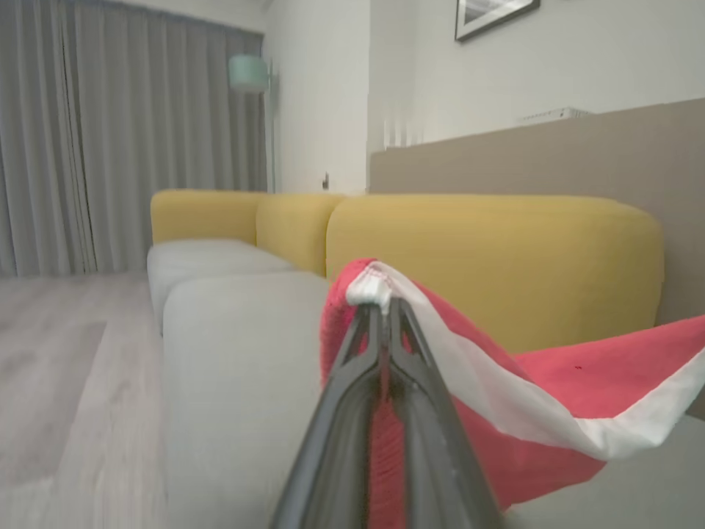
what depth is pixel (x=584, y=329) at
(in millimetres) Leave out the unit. 606
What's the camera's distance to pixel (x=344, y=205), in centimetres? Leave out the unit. 147.8
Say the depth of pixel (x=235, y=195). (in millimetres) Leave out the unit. 2658
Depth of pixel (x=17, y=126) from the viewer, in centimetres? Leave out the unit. 270.3
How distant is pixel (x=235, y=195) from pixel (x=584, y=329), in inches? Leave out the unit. 97.6
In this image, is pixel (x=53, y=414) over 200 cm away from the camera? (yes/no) No
